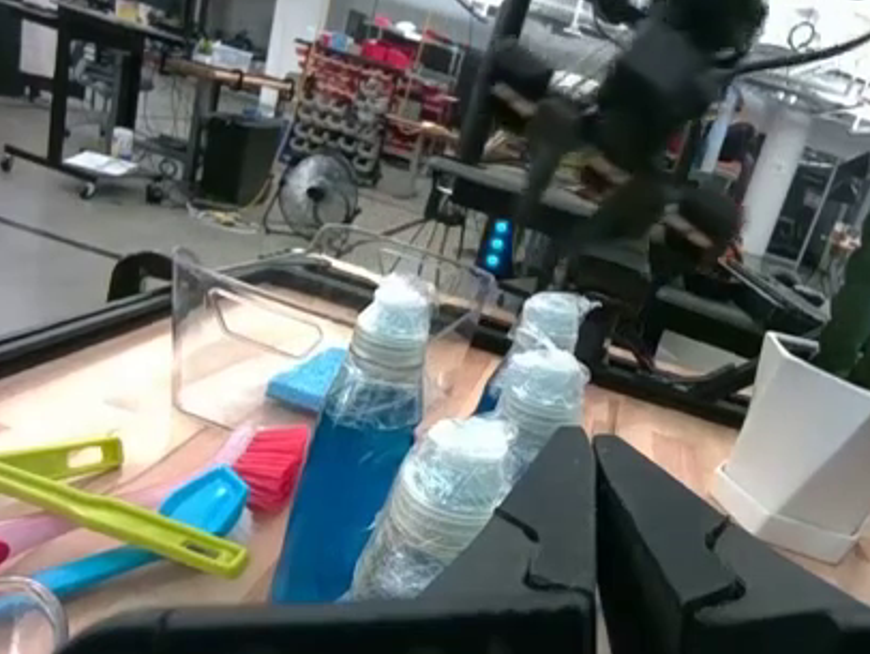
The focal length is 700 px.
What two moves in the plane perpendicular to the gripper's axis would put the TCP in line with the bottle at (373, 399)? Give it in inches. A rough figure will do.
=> left: 3 inches, then down: 3 inches
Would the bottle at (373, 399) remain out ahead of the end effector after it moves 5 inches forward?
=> yes
